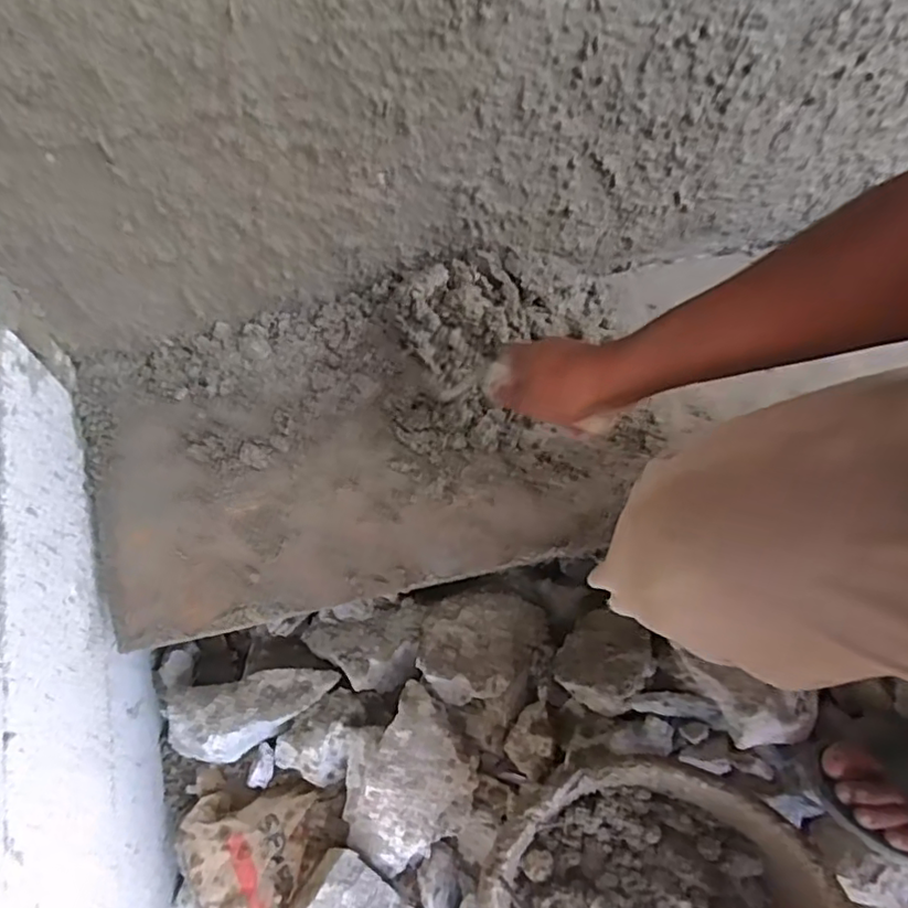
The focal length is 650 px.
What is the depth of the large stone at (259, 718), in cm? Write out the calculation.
Endpoints: (166, 717), (340, 678)
Real span ≈ 20.5 cm
Apparent span = sqrt((340 - 166)^2 + (717 - 678)^2) = 178 px
Distance = focal length * real span / apparent span = 650 * 20.5 / 178 = 74.9 cm
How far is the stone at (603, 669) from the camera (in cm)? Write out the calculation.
Endpoints: (634, 622), (579, 704)
Real span ≈ 9.9 cm
Apparent span = sqrt((634 - 579)^2 + (704 - 622)^2) = 99 px
Distance = focal length * real span / apparent span = 650 * 9.9 / 99 = 65.0 cm
